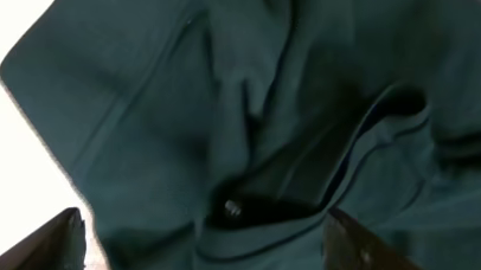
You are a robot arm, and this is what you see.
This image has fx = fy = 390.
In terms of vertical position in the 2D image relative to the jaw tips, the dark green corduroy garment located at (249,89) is further up.
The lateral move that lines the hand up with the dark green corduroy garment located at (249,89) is 22 mm right.
